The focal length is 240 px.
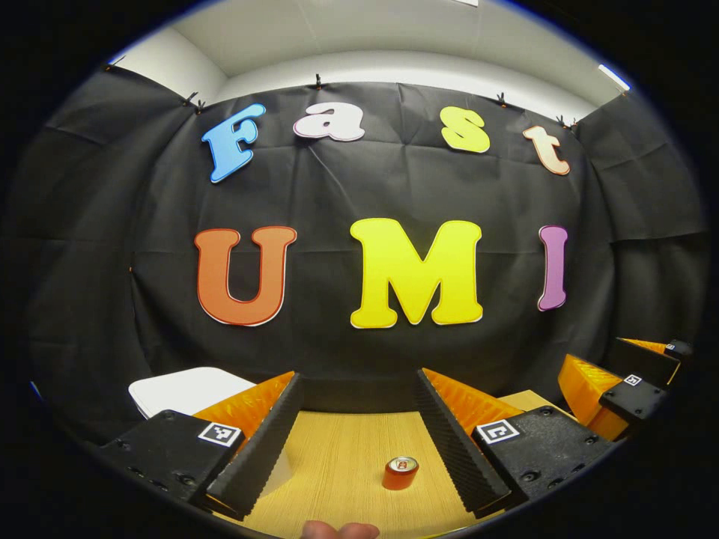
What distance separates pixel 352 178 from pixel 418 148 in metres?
0.243

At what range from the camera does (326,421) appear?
557 millimetres

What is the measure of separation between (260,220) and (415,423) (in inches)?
30.55

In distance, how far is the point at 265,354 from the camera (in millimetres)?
556

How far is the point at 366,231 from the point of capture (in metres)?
0.585

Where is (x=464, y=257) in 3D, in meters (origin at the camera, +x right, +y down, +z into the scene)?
(0.268, -0.035, 0.568)

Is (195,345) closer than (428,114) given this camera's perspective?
Yes

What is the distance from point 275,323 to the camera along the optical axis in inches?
22.28

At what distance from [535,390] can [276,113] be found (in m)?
1.443

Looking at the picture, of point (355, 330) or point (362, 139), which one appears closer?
point (355, 330)

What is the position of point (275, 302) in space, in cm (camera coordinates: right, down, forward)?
(-21.0, 9.2, 57.0)

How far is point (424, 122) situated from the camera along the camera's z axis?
64.4cm

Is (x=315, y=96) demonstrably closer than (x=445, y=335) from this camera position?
No

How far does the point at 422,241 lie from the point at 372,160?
0.997 feet

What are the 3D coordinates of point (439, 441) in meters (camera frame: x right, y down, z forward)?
(0.037, 0.091, 0.080)

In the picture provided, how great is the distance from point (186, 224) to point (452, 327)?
834mm

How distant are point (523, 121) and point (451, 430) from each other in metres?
1.093

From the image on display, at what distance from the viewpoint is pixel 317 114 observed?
0.656 metres

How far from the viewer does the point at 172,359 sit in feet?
1.807

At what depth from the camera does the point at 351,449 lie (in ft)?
1.405

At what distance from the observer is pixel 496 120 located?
0.626 metres
